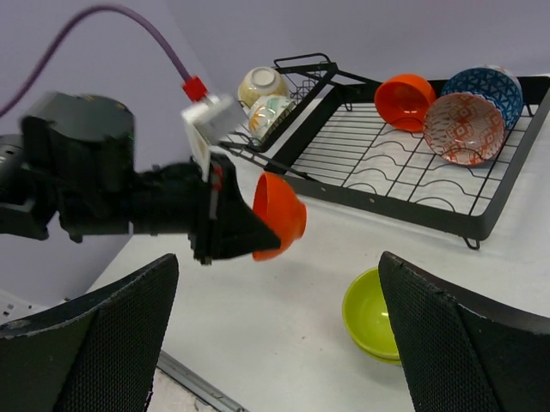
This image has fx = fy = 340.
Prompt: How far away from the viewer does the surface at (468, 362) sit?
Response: 0.078 m.

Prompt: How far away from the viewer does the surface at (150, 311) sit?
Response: 0.117 m.

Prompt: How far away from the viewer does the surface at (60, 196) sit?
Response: 0.269 m.

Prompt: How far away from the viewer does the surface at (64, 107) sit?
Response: 0.243 m.

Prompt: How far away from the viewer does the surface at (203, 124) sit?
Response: 0.265 m.

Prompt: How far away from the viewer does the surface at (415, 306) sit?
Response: 0.108 m.

